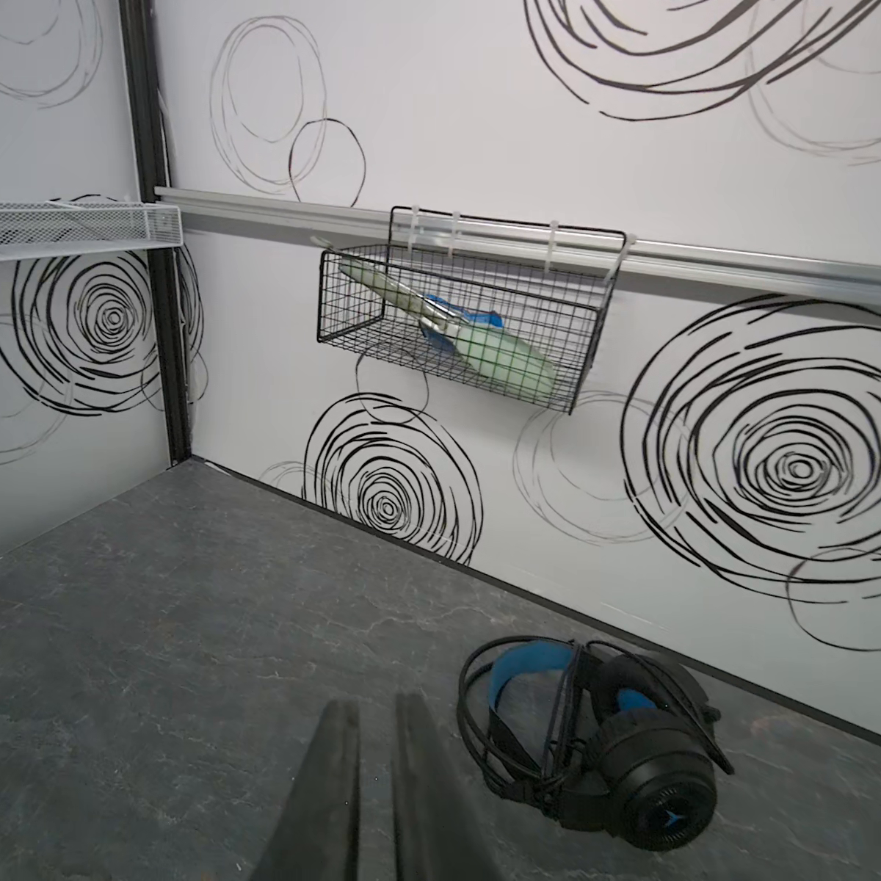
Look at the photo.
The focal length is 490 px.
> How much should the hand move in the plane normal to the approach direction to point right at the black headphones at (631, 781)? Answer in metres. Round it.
Right 0.20 metres and down 0.30 metres
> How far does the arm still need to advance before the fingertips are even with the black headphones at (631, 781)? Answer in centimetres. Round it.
16 centimetres
